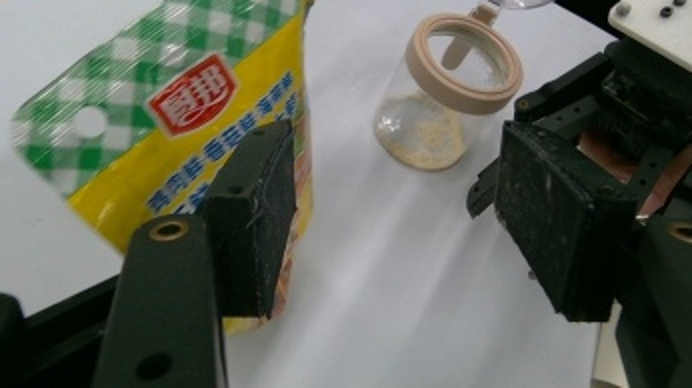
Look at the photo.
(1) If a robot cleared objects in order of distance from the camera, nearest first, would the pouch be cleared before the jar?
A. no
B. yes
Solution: B
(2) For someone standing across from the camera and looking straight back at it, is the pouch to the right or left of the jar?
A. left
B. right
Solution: B
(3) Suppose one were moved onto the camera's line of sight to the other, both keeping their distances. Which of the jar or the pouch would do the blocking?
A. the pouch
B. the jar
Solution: A
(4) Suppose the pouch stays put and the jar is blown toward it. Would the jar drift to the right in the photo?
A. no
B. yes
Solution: A
